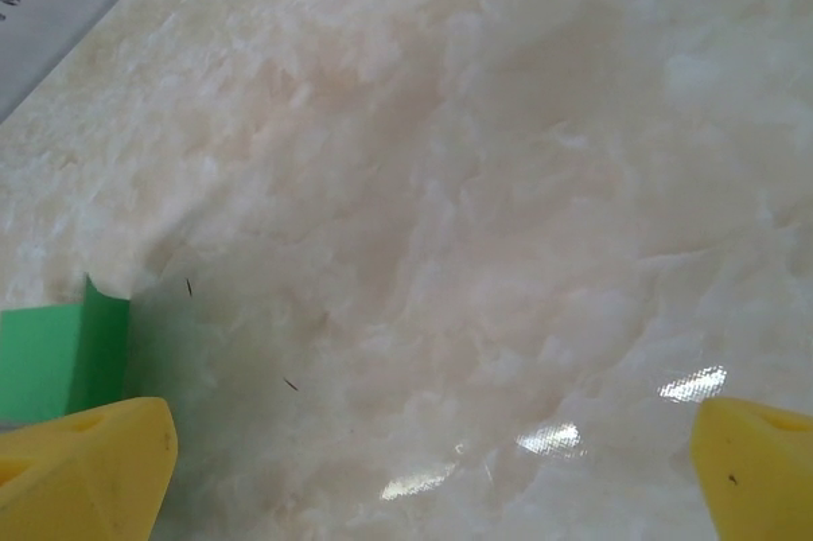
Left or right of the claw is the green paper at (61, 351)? left
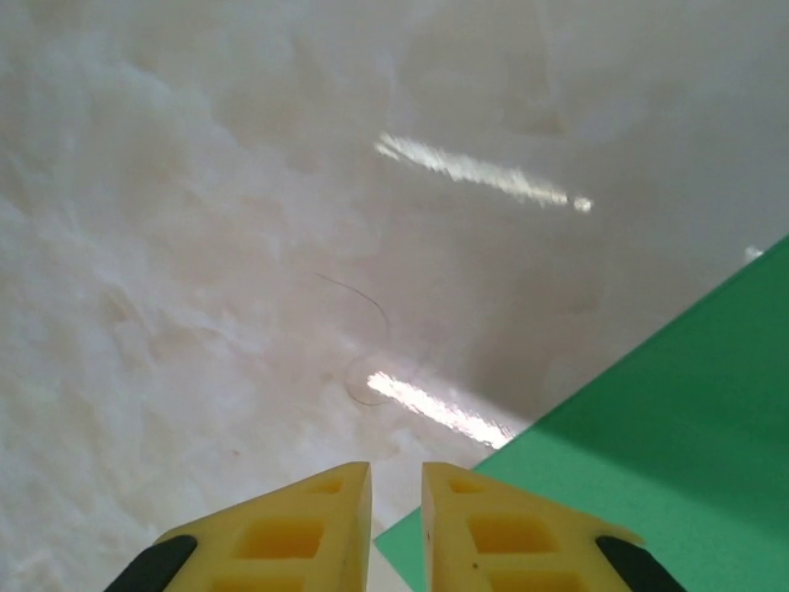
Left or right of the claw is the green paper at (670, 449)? right
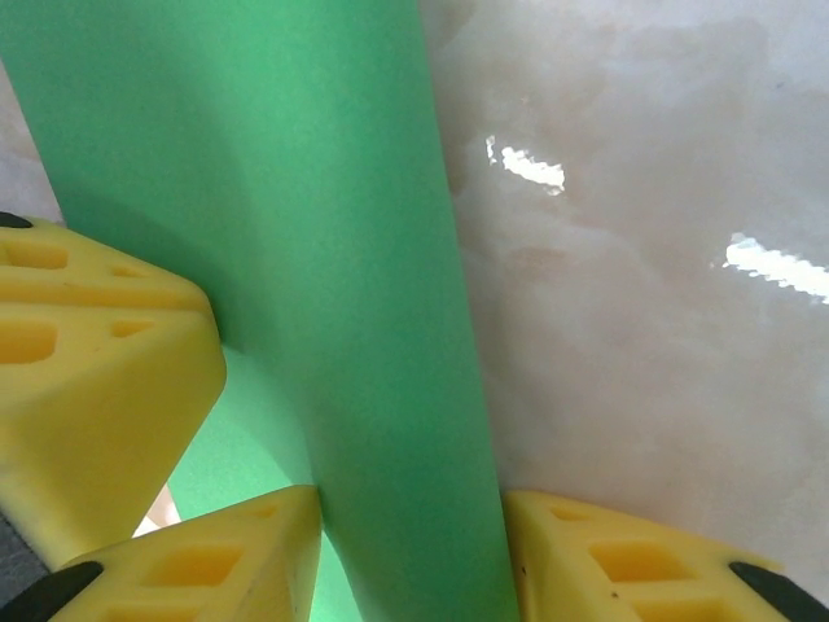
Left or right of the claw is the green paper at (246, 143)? left
